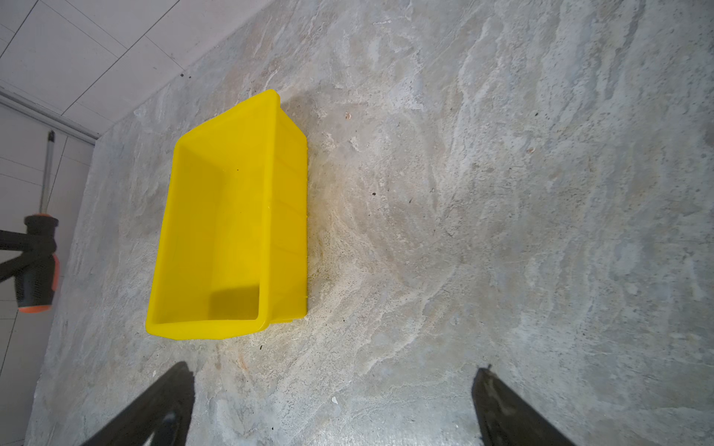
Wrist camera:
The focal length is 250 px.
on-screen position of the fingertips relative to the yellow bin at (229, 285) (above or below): below
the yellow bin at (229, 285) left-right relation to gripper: left
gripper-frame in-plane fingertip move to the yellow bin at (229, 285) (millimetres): left by 157, down by 123
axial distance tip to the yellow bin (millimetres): 213
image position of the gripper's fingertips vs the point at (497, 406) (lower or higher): higher
